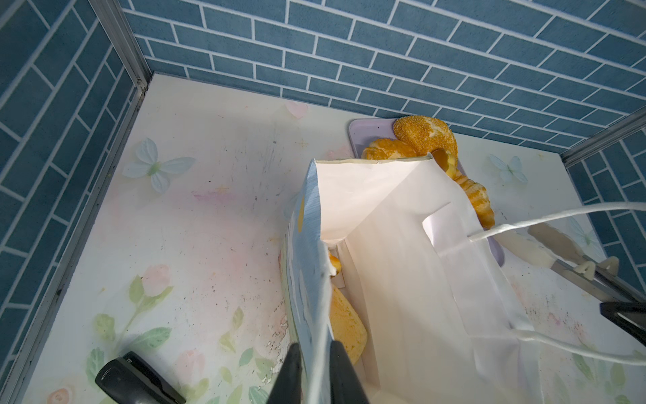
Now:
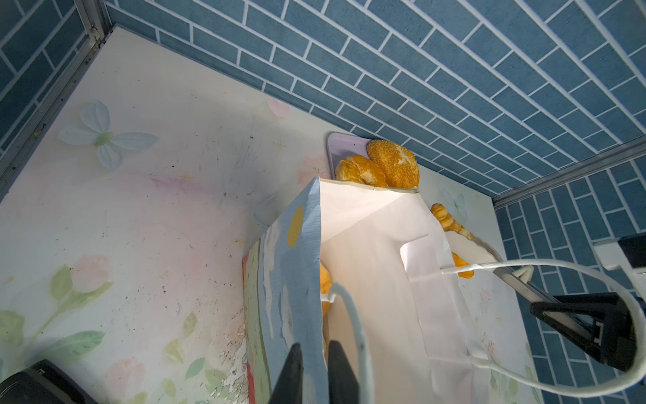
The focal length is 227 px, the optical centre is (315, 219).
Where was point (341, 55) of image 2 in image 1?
[349, 40]
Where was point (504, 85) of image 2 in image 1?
[549, 16]
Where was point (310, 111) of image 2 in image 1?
[329, 105]
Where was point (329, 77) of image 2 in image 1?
[341, 65]
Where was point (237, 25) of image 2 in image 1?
[247, 42]
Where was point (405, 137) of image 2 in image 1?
[435, 107]
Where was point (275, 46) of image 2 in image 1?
[284, 51]
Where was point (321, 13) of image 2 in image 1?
[322, 5]
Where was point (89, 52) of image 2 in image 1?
[138, 100]
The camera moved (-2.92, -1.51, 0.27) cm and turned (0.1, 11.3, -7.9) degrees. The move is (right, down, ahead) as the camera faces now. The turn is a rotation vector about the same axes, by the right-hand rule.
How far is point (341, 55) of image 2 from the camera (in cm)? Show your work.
Match in image 1: (349, 40)
Lens distortion: small, but non-square pixels can throw off triangulation
Estimated depth ~ 44.5 cm
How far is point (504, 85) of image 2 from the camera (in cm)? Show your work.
Match in image 1: (549, 16)
Lens distortion: small, but non-square pixels can throw off triangulation
Estimated depth ~ 47.4 cm
